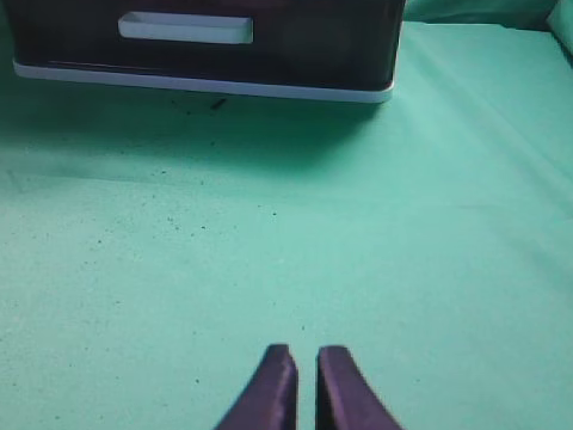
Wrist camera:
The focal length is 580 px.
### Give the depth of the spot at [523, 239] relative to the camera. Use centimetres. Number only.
36.4

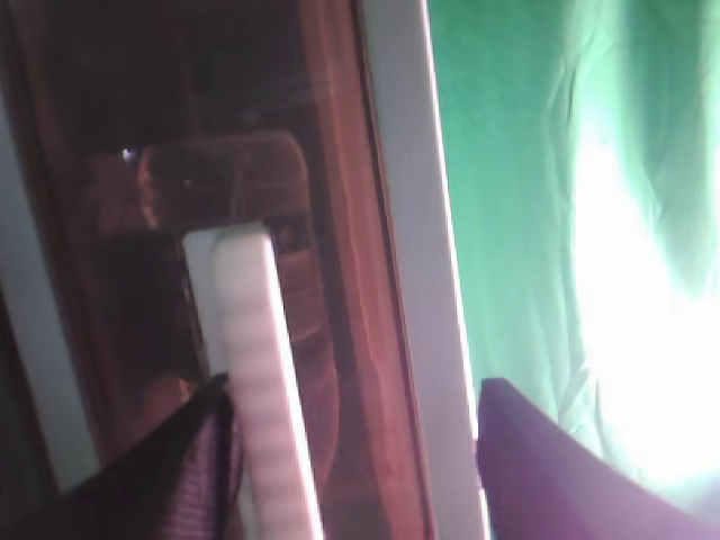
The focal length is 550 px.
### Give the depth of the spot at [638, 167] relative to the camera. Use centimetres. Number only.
39.1

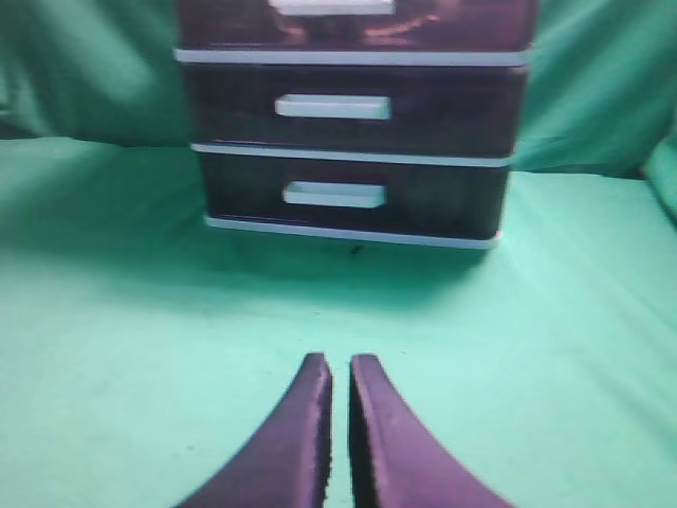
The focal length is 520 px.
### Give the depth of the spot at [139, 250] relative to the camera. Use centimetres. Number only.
56.3

